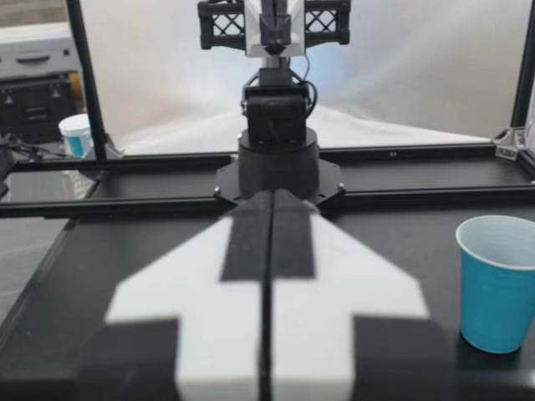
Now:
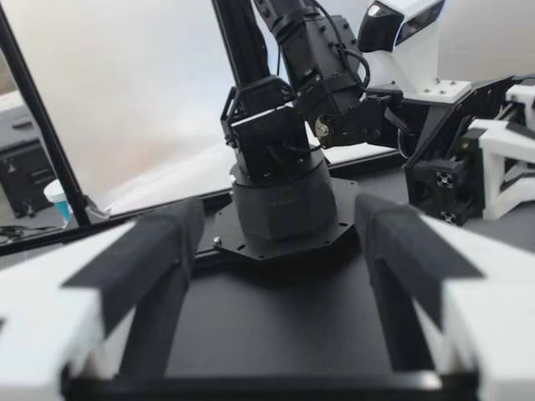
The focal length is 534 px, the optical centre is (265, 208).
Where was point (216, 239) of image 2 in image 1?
[216, 188]
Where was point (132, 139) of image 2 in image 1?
[155, 94]
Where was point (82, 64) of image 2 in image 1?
[127, 21]
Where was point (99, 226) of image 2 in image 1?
[113, 162]
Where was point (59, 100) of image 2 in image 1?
[102, 48]
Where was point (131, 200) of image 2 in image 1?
[144, 146]
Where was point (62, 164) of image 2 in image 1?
[93, 103]
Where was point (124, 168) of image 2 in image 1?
[143, 117]
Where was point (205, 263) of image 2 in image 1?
[203, 207]
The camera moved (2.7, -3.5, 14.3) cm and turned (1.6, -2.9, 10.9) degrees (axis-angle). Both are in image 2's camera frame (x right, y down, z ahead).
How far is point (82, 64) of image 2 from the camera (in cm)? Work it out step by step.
Match in image 1: (127, 21)
Lens distortion: small
Corrected for the turn = (127, 21) rotated by (-1.6, 2.9, -10.9) degrees = (126, 66)
Parallax in x = 126 - 82 = 44 px
Pixels from centre = 126 - 265 = -139 px
Depth = (focal length * move right - pixels from centre * move ahead) / parallax = (534 * 2.7 - (-139) * 14.3) / 44 = (1441.8 - (-1987.7)) / 44 = 3429.5 / 44 = 77.9 cm
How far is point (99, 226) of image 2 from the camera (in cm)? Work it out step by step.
Match in image 1: (113, 162)
Lens distortion: small
Corrected for the turn = (113, 162) rotated by (-1.6, 2.9, -10.9) degrees = (137, 204)
Parallax in x = 137 - 99 = 38 px
Pixels from centre = 137 - 265 = -128 px
Depth = (focal length * move right - pixels from centre * move ahead) / parallax = (534 * 2.7 - (-128) * 14.3) / 38 = (1441.8 - (-1830.4)) / 38 = 3272.2 / 38 = 86.1 cm
